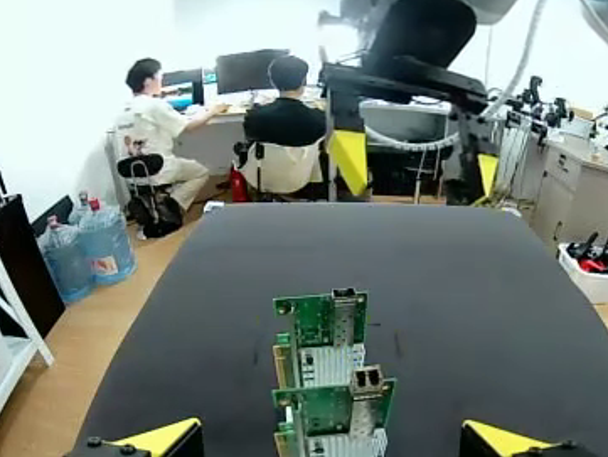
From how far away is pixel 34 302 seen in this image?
1409 millimetres

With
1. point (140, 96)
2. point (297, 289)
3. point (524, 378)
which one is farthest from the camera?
point (140, 96)

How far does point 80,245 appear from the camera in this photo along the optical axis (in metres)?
1.692

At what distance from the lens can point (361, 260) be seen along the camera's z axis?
548 millimetres

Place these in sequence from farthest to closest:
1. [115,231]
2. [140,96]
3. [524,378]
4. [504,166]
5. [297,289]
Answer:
1. [504,166]
2. [140,96]
3. [115,231]
4. [297,289]
5. [524,378]

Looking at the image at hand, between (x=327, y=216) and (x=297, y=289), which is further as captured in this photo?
(x=327, y=216)

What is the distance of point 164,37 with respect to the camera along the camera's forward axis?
2733mm

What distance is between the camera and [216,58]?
8.662 feet

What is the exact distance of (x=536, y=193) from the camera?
1939mm

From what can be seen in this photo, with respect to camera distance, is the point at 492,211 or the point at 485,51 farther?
the point at 485,51

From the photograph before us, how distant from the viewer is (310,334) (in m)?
0.246

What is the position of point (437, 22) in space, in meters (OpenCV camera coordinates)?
(0.088, -0.151, 0.209)

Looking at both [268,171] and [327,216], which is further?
[268,171]

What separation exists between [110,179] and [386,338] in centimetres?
279.2

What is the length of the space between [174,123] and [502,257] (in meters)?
2.101

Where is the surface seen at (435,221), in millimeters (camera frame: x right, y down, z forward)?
(255, -19, 662)

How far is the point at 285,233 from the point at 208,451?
0.416 m

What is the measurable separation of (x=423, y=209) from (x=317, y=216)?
0.729 ft

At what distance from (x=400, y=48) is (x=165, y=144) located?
2175 mm

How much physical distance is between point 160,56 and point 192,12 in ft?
1.617

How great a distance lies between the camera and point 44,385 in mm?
1167

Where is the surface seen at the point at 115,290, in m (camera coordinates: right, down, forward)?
(-1.068, 0.305, 1.775)

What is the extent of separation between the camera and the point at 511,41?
2.403 metres
